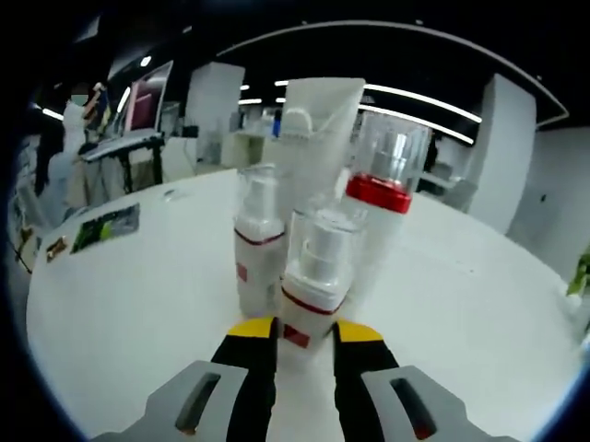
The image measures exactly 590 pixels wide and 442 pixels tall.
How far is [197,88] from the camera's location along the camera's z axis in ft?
9.004

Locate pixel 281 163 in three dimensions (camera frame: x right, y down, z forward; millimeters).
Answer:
(-16, -43, 120)

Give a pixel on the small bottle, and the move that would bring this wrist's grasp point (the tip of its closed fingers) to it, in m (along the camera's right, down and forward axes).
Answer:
(316,276), offset (-0.007, -0.036, -0.047)

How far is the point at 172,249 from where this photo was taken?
0.686 feet

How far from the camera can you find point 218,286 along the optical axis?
0.579ft

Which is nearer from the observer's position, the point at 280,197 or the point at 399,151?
the point at 399,151

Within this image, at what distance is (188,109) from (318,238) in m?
4.445

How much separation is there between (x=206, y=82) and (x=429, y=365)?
4655mm

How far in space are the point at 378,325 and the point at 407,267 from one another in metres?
0.128

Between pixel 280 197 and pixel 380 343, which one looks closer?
pixel 380 343

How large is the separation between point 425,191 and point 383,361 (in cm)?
254.4

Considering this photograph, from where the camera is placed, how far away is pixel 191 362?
10.2 centimetres

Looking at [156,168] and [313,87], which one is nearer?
[313,87]

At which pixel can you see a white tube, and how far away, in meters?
[313, 129], 0.103 meters

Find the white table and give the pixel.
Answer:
(138,304)

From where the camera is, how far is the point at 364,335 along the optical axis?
85 millimetres

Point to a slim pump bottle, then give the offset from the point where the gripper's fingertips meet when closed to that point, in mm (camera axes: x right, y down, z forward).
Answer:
(257, 249), offset (-41, -44, -12)

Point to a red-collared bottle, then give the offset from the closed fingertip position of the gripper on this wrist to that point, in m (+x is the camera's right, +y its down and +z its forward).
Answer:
(383,207), offset (0.026, -0.066, -0.036)

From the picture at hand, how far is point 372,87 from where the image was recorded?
3334 millimetres

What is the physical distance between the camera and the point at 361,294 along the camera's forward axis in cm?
11.6

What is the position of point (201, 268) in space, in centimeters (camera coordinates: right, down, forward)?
(-11.8, 4.3, 19.3)

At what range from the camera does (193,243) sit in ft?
0.748
